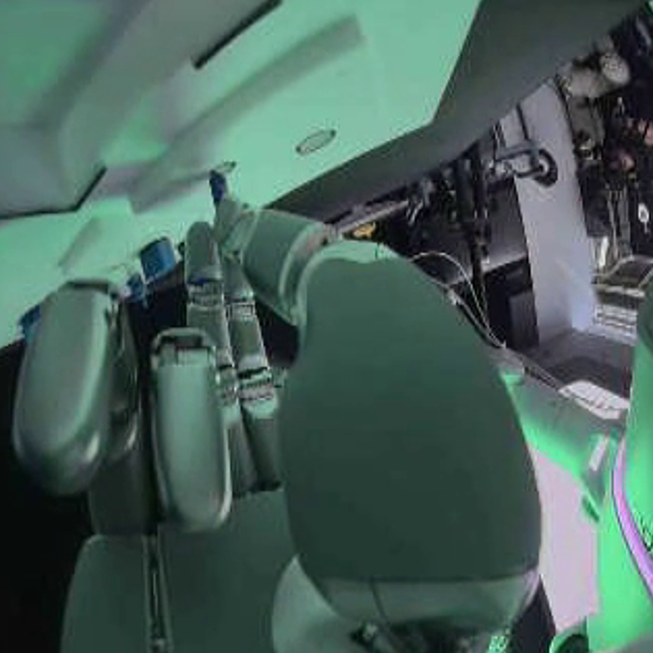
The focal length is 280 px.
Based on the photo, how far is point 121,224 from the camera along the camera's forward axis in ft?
0.373

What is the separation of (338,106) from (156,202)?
9.4 cm

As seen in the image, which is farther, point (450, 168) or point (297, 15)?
point (450, 168)

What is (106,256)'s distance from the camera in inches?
5.25

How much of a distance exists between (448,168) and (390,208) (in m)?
0.933

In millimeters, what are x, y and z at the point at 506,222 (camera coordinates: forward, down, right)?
(1292, -437, 973)

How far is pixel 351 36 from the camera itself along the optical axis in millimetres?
73

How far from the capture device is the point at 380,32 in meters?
0.077

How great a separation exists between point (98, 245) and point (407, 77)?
176 millimetres

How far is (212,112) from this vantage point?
0.264ft

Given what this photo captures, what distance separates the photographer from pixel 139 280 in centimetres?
19.1

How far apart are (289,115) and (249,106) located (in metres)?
0.021

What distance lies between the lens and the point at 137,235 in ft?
0.441

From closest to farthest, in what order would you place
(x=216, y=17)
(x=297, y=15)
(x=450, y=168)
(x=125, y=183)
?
1. (x=216, y=17)
2. (x=297, y=15)
3. (x=125, y=183)
4. (x=450, y=168)

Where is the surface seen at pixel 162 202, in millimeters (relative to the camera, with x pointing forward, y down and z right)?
(117, -50, -80)

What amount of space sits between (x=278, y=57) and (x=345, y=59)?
0.078 ft

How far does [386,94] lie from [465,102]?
4.48 inches

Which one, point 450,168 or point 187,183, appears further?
point 450,168

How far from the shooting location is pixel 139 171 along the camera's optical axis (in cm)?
8.6

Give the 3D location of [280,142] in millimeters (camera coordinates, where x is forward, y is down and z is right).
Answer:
(120, -70, -21)

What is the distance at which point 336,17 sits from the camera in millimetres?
63

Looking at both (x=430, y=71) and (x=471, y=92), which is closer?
(x=430, y=71)

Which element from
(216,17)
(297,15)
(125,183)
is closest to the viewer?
(216,17)
